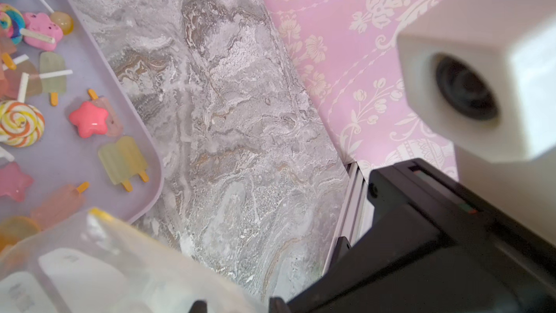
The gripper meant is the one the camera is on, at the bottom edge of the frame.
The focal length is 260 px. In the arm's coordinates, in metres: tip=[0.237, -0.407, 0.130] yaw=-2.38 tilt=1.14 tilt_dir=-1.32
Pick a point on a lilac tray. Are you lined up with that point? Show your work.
Lilac tray: pixel (60, 161)
Going straight down, the gripper lands at: (106, 304)
Error right in the image ≈ -0.046 m
Error up in the image ≈ 0.078 m
Image right, in the arm's axes = (cos(yaw), sin(yaw)) = (cos(-2.38), sin(-2.38)) = (-0.724, -0.690)
Image up, in the arm's axes = (-sin(yaw), cos(yaw)) = (0.690, -0.724)
Move = error right × image right + error up × image up = -0.046 × (-0.724, -0.690) + 0.078 × (0.690, -0.724) = (0.087, -0.025) m
Goal = tip + move = (0.237, -0.407) + (0.087, -0.025) = (0.324, -0.432) m
Distance to move = √(0.087² + (-0.025)²) = 0.091 m
Lined up (within 0.02 m)? 0.091 ≥ 0.02, so no
